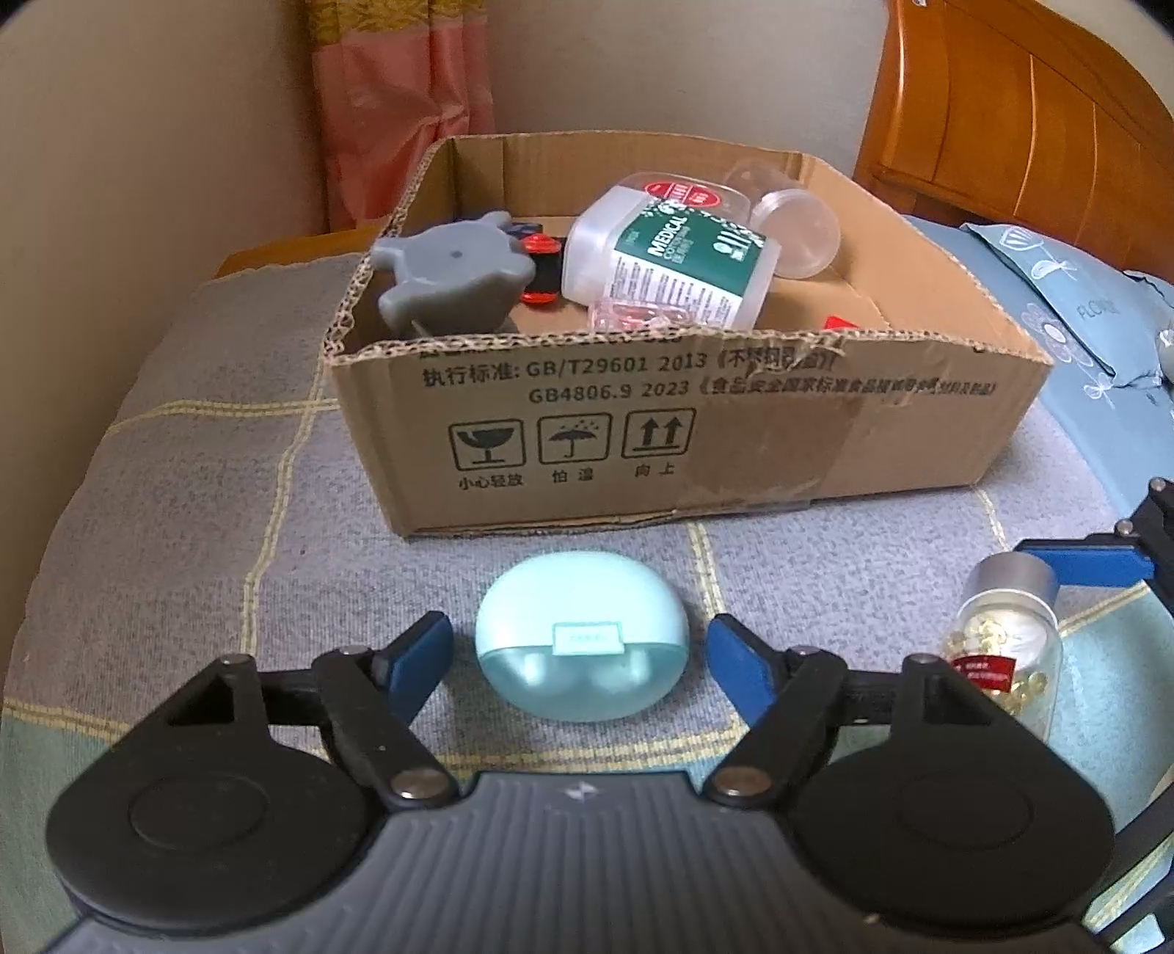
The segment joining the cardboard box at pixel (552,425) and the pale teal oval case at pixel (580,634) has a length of 0.056 m.
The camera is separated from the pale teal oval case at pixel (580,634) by 0.135 m.
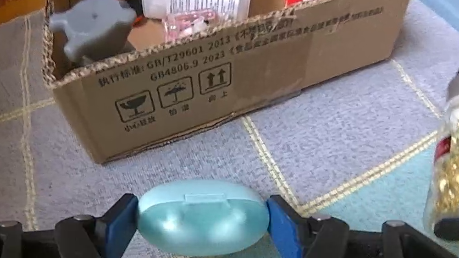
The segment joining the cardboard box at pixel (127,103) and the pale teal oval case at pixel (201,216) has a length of 0.081 m.
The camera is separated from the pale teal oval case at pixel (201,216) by 0.133 m.
